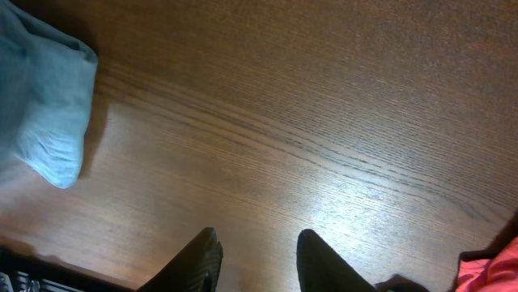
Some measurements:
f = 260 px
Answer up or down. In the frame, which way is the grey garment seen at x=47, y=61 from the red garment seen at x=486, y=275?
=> up
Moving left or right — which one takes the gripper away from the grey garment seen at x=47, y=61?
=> right
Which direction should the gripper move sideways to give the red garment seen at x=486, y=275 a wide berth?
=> left
